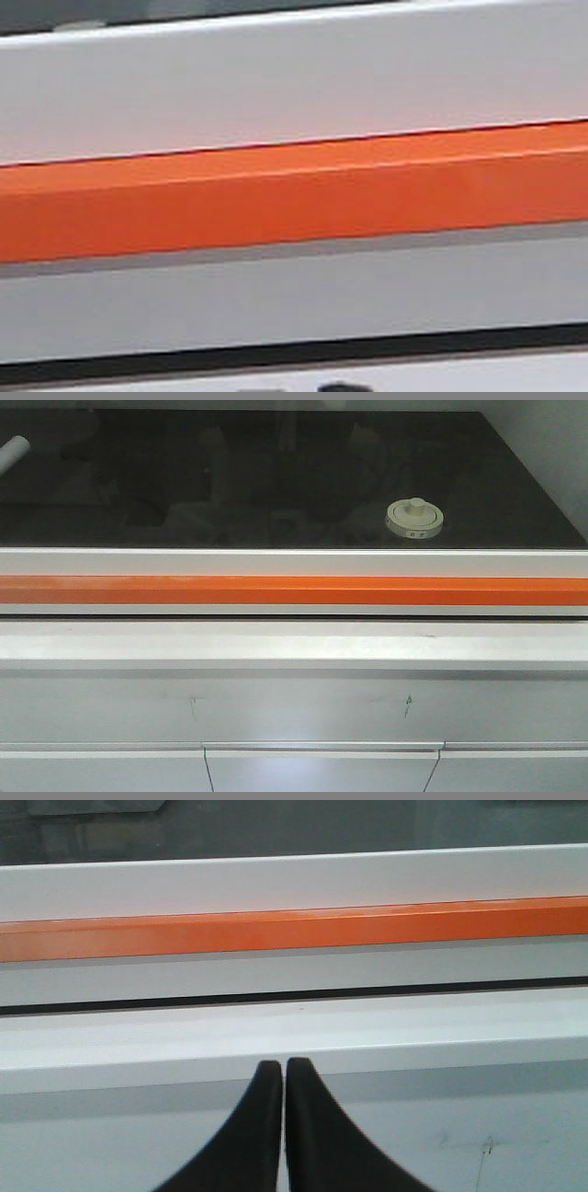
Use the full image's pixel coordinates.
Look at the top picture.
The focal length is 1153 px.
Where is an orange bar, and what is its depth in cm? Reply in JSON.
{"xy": [255, 192], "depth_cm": 32.0}
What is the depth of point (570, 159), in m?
0.316
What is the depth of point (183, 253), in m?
0.336
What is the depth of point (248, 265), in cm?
34.0
